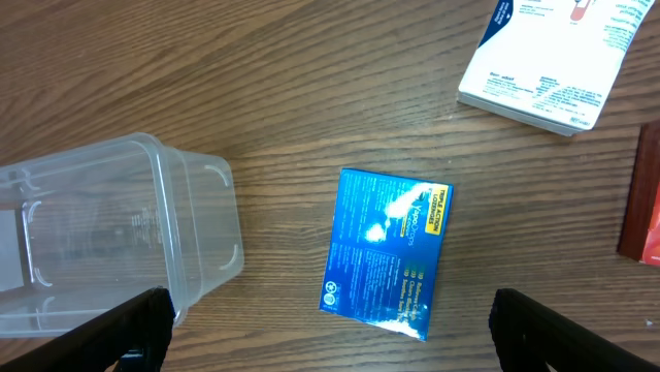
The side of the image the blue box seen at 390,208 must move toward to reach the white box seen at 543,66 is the right.
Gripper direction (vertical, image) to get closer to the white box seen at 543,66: up.
